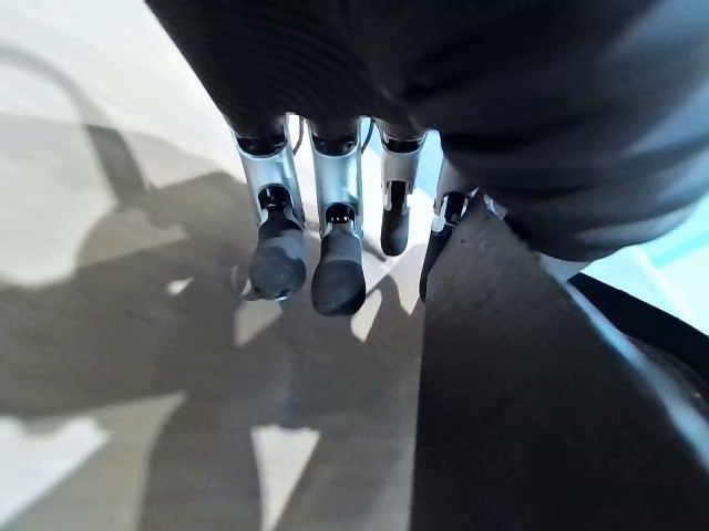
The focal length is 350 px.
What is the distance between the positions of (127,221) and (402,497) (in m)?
0.150

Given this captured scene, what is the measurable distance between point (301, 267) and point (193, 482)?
0.072 metres

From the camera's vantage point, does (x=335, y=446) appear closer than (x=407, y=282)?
Yes

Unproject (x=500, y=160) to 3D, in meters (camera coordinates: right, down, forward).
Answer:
(0.025, -0.023, 0.063)

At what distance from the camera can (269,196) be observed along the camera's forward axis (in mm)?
124

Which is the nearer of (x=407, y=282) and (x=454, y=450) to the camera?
(x=454, y=450)

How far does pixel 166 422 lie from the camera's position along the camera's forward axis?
10.5 cm

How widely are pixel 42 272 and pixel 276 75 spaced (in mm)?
96

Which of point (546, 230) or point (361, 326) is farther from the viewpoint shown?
point (361, 326)

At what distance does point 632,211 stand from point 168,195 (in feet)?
0.522

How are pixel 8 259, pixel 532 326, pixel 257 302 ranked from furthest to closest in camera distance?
pixel 257 302 → pixel 8 259 → pixel 532 326

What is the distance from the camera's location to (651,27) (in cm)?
3.8

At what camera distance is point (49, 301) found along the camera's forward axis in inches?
4.10

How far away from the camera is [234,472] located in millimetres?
109

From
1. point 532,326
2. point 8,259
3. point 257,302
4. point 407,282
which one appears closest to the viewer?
point 532,326

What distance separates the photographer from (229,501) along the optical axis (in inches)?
4.08

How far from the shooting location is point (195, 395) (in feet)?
0.373

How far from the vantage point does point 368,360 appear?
6.46 inches

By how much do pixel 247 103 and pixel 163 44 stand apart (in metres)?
0.177

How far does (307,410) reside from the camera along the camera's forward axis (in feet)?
0.437

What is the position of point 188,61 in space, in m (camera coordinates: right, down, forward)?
(-0.037, -0.048, 0.074)

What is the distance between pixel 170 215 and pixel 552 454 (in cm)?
15.1

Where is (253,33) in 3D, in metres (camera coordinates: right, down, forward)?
(-0.019, -0.045, 0.062)
